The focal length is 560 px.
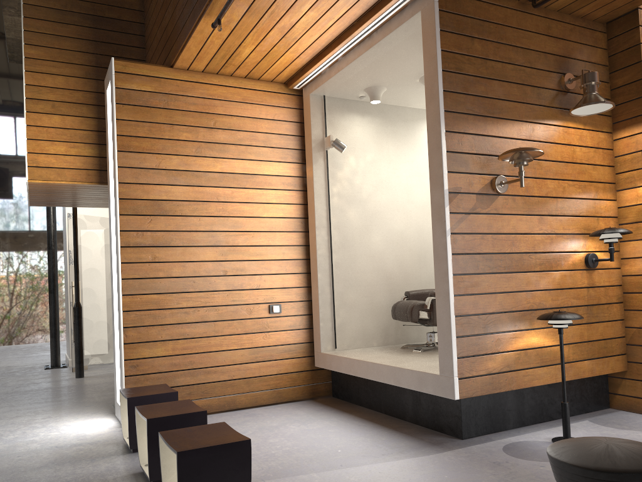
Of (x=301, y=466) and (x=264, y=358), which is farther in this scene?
(x=264, y=358)

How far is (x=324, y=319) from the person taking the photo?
17.2 ft

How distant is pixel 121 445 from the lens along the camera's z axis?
4.02 metres

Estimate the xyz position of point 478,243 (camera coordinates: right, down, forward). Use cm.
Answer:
(105, -17, 370)

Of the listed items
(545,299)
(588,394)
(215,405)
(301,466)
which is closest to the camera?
(301,466)

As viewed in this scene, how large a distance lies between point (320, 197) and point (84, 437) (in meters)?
2.87

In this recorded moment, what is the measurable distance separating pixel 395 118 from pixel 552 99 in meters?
1.91

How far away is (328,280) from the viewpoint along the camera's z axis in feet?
17.3

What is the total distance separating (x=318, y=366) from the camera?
526 centimetres

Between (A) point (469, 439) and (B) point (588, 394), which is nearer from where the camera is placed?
(A) point (469, 439)

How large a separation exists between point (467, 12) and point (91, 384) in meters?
5.89

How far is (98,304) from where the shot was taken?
8.48 m

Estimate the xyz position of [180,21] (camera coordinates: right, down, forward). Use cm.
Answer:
(-115, -202, 453)

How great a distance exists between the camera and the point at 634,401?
4293 millimetres

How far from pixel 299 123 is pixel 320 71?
62 cm

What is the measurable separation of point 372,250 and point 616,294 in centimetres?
219

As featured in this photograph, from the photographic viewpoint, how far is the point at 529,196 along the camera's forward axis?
3968mm

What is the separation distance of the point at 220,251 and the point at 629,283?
11.1 ft

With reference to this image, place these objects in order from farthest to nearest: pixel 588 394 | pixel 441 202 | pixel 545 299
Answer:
pixel 588 394
pixel 545 299
pixel 441 202

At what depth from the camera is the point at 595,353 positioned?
4176mm

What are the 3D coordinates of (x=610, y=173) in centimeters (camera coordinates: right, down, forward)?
(228, -75, 436)

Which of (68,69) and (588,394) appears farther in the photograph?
(68,69)

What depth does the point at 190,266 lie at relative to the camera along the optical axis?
4871 millimetres
